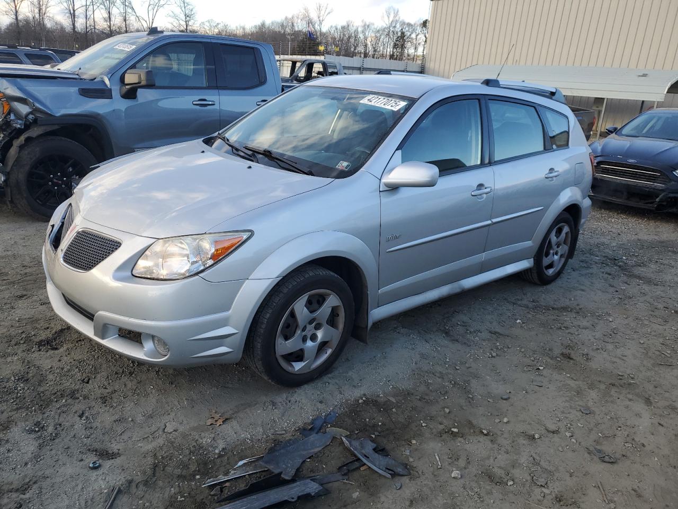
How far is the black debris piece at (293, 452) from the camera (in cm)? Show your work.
Edge pixels: (282, 476), (330, 433)
True size ≈ 32.1 cm
Size in the image = √((330 - 282)² + (476 - 433)²) = 64 px
Focal length ≈ 520 px
Distance = focal length × true size / size in the image = 520 × 32.1 / 64 = 260.8 cm
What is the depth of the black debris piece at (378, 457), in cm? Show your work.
Edge pixels: (345, 436), (400, 476)
True size ≈ 34.2 cm
Size in the image = √((400 - 345)² + (476 - 436)²) = 68 px
Distance = focal length × true size / size in the image = 520 × 34.2 / 68 = 261.5 cm
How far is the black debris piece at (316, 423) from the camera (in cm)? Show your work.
Edge pixels: (302, 436), (336, 411)
True size ≈ 23.0 cm
Size in the image = √((336 - 302)² + (436 - 411)²) = 42 px
Distance = focal length × true size / size in the image = 520 × 23.0 / 42 = 284.8 cm
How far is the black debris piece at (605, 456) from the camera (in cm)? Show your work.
Edge pixels: (591, 449), (615, 462)
True size ≈ 14.7 cm
Size in the image = √((615 - 591)² + (462 - 449)²) = 27 px
Distance = focal length × true size / size in the image = 520 × 14.7 / 27 = 283.1 cm
